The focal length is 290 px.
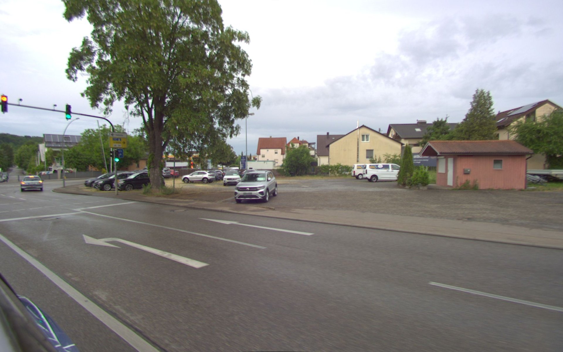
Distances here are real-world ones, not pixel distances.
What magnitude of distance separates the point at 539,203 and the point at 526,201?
0.49 m

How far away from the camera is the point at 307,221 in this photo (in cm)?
938

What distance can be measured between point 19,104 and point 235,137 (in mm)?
12663

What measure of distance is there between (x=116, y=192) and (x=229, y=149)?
10685mm

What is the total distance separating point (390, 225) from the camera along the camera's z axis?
26.3 ft

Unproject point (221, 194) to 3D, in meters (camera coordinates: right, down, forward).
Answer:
(-3.65, 1.29, 19.35)

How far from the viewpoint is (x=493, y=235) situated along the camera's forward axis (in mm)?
6394

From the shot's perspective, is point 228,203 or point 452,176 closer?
point 228,203

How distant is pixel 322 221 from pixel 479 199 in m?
10.0

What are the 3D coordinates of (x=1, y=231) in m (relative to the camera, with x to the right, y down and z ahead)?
(-7.89, 1.57, 8.37)

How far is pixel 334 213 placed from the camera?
10919 millimetres

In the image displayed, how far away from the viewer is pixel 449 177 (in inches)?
835

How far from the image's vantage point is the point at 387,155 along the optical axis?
48.8 m

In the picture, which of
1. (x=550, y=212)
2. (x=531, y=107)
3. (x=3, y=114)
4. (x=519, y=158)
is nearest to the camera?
(x=550, y=212)

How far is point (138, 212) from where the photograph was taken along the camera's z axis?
12.4 metres

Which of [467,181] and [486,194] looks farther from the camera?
[467,181]

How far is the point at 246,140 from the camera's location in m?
34.7

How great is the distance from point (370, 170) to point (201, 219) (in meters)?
25.1

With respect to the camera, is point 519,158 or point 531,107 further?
point 531,107

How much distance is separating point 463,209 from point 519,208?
7.26 feet

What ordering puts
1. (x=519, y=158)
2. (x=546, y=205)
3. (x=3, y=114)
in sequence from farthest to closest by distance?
(x=519, y=158) → (x=3, y=114) → (x=546, y=205)

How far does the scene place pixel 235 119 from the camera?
66.0ft

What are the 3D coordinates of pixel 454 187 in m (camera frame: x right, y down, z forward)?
(11.91, 0.84, 19.61)
